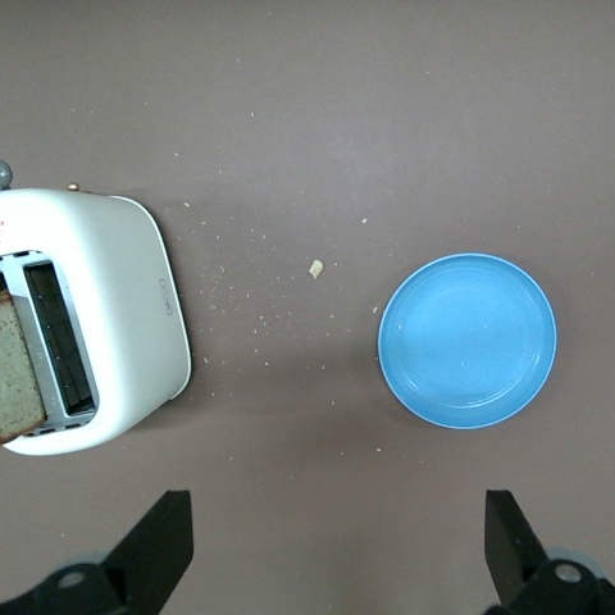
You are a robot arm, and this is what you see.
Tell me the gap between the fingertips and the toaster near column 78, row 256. Distance is 33.7 centimetres.
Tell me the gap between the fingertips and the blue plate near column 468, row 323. Distance is 41.9 centimetres.
